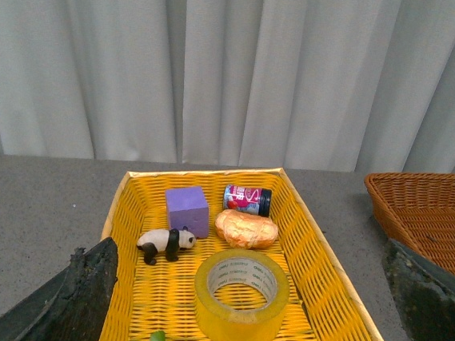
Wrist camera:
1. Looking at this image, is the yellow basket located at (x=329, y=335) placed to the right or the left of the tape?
right
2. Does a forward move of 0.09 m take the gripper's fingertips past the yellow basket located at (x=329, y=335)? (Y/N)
N
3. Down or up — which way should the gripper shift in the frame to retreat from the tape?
up
